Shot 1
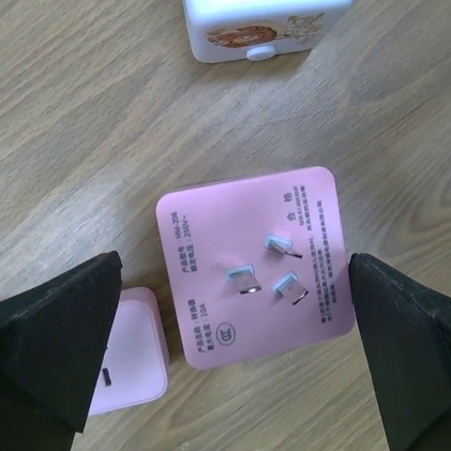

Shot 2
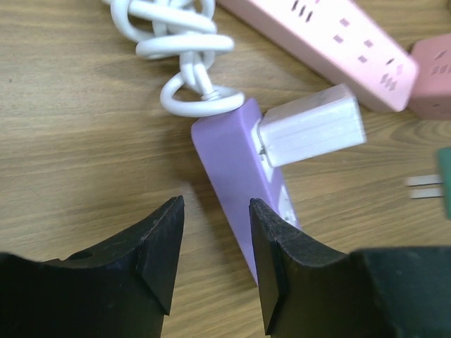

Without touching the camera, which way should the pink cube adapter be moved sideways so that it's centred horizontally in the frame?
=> left
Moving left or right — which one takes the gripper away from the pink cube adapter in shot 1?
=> right
